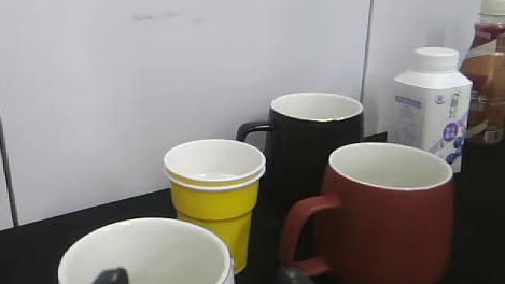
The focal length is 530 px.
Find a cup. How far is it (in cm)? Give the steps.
Location: (384, 225)
Opposite edges: (298, 202), (451, 233)
Apparent size = √((451 - 298)² + (233 - 202)²) = 156 px
True size ≈ 10.1 cm
Depth = focal length · true size / apparent size = 530 · 10.1 / 156 = 34.3 cm
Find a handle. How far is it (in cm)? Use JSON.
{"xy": [303, 209], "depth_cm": 35.2}
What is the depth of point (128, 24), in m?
0.453
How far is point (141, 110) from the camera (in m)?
0.484
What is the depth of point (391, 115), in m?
0.549
